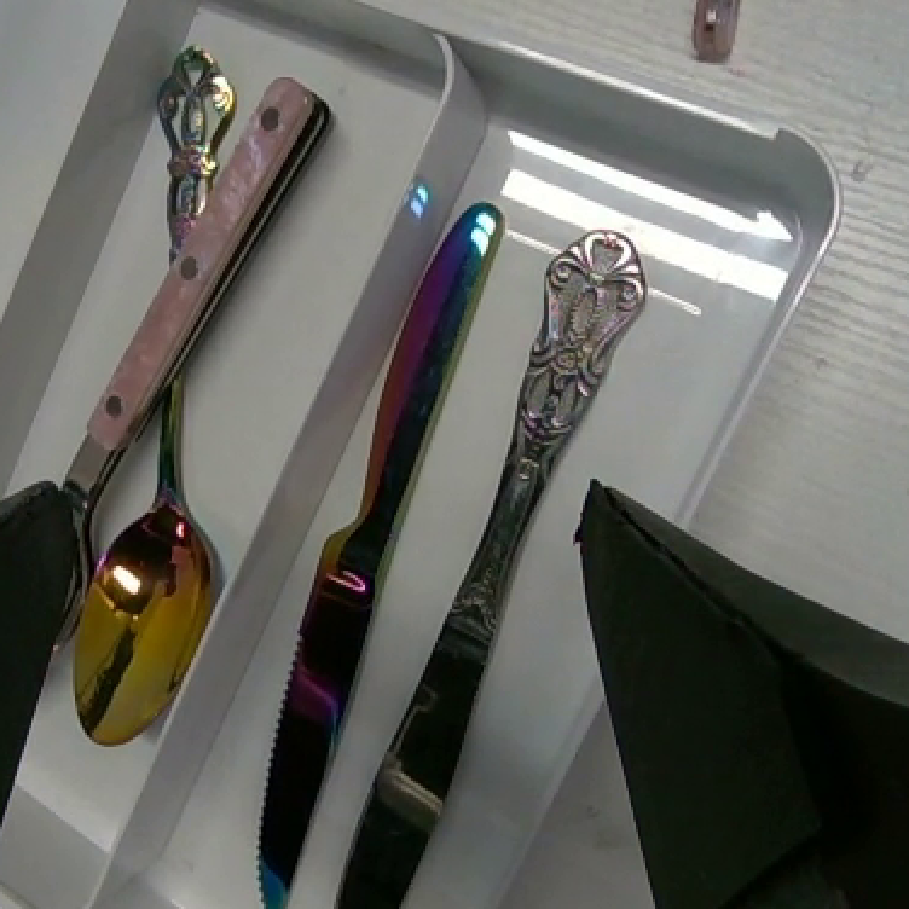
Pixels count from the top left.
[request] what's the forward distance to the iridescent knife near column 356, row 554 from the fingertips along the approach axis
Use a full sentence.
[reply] Only counting the approach direction, the iridescent knife near column 356, row 554 is forward of the fingertip plane by 5.5 centimeters.
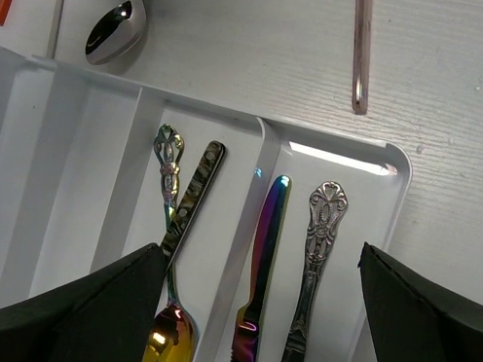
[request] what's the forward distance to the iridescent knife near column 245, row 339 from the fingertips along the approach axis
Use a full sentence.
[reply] Only counting the approach direction, the iridescent knife near column 245, row 339 is forward of the fingertip plane by 2.1 centimeters.
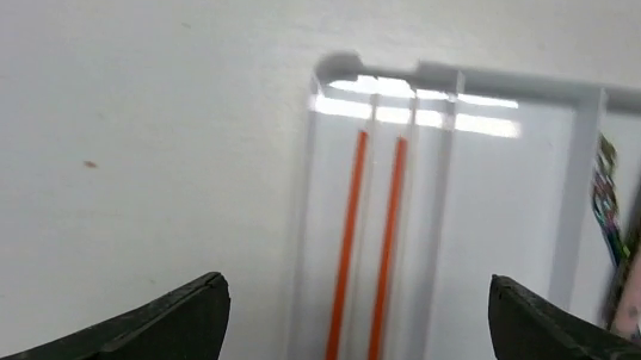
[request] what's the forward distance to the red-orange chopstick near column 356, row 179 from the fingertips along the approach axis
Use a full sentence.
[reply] Only counting the approach direction, the red-orange chopstick near column 356, row 179 is forward of the fingertip plane by 12.3 centimeters.
